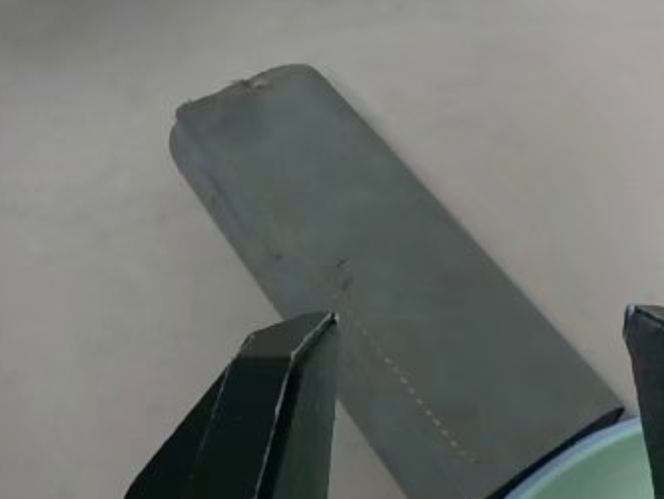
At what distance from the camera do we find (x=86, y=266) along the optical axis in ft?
0.674

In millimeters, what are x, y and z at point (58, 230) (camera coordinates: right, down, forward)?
(-72, -5, 213)

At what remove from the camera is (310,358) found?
0.076 m

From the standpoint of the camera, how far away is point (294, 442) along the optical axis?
2.66 inches

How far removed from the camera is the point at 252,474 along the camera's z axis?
61 millimetres

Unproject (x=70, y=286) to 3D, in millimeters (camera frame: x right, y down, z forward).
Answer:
(-65, 9, 201)

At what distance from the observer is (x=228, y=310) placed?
0.195 meters

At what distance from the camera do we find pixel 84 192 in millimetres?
220

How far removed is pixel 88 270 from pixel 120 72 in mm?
72

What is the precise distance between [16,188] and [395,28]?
12.4cm

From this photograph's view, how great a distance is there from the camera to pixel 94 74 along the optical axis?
9.64 inches

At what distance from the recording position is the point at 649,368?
0.089 metres

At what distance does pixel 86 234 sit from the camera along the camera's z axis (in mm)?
212

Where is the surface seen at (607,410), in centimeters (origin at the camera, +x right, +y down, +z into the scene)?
(4.6, 2.7, 12.8)
